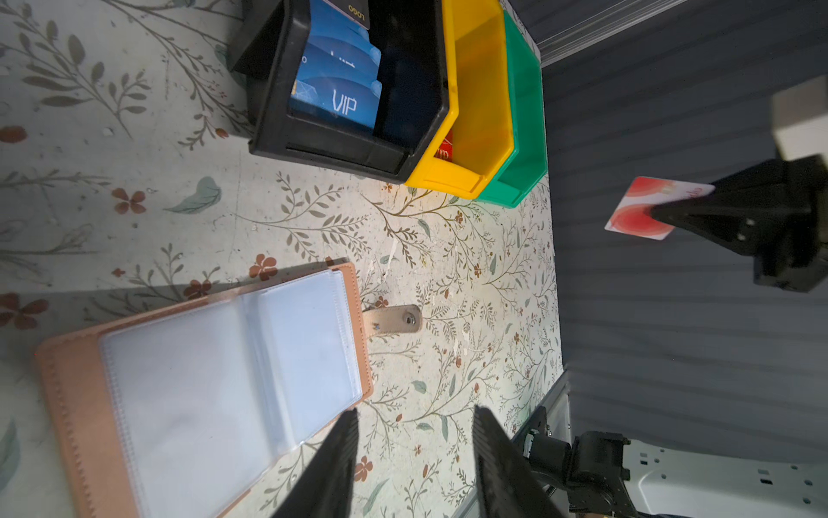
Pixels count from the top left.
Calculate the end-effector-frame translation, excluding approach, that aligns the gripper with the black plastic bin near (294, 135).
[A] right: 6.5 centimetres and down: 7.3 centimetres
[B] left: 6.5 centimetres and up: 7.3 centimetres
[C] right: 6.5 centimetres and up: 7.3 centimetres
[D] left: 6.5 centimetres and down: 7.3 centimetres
B
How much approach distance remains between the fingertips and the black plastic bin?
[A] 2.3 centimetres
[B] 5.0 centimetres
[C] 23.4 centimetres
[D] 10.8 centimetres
D
